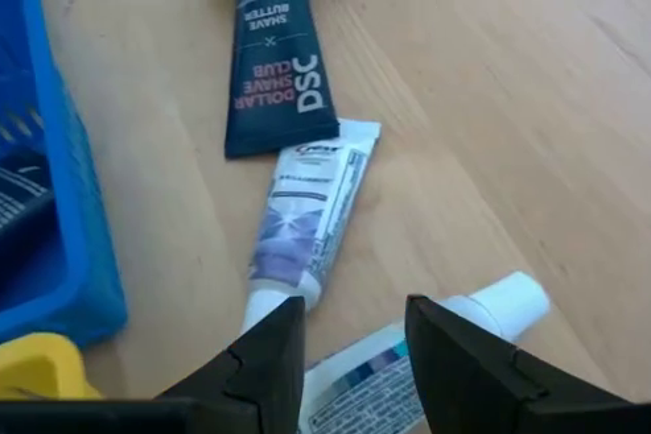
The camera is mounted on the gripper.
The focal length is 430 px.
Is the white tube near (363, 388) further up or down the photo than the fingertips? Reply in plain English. The white tube near (363, 388) is further down in the photo.
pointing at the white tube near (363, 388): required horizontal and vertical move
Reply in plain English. 0.4 cm to the right and 2.4 cm down to line up with the white tube near (363, 388).
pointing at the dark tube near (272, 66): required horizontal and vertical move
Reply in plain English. 2.6 cm to the left and 6.1 cm up to line up with the dark tube near (272, 66).
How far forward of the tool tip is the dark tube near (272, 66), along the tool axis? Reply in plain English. 8.7 cm.
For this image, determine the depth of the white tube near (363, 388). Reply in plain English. It's 11.7 cm away.
